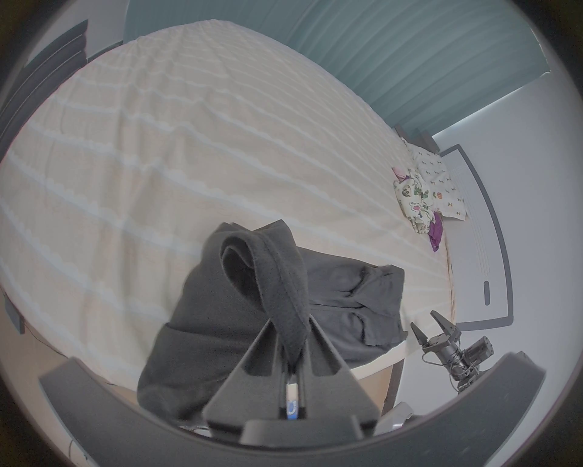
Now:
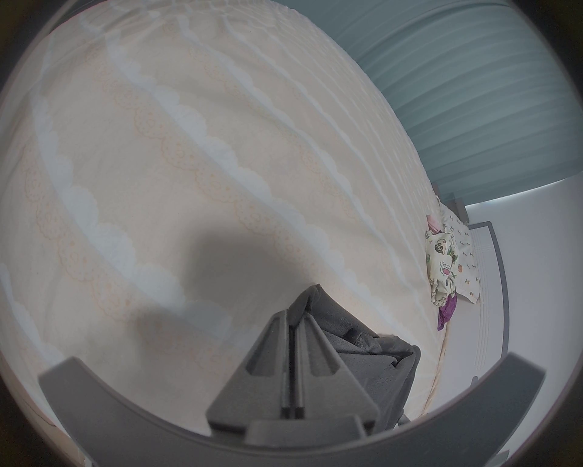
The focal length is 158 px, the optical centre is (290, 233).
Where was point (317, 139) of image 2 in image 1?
[303, 178]
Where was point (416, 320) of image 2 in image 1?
[401, 249]
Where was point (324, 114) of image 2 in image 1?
[299, 154]
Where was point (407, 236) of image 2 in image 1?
[373, 198]
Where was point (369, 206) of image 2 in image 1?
[341, 198]
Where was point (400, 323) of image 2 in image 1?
[386, 254]
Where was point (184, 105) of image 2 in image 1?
[250, 200]
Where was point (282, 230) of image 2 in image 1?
[309, 233]
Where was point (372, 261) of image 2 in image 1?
[352, 227]
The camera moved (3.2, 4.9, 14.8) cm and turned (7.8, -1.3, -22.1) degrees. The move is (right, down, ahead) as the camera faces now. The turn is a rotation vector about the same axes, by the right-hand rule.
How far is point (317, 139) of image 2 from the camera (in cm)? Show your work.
In image 1: (303, 178)
Lens distortion: too large to triangulate
Depth ≈ 14.0 cm
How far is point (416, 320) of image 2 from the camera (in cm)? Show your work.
In image 1: (401, 249)
Lens distortion: too large to triangulate
Depth ≈ 24.7 cm
